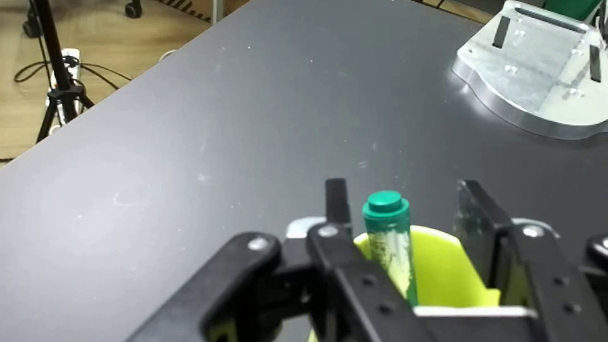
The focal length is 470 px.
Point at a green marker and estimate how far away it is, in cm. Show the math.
Pixel: (390, 235)
Opposite edges: (370, 250), (410, 247)
Size in pixels = √((410 − 370)² + (250 − 247)²) = 40 px
True size ≈ 1.5 cm
Depth = focal length × true size / size in pixels = 470 × 1.5 / 40 = 17.6 cm
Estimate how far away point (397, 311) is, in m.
0.087
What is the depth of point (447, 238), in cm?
20.9
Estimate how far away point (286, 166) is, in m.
0.367
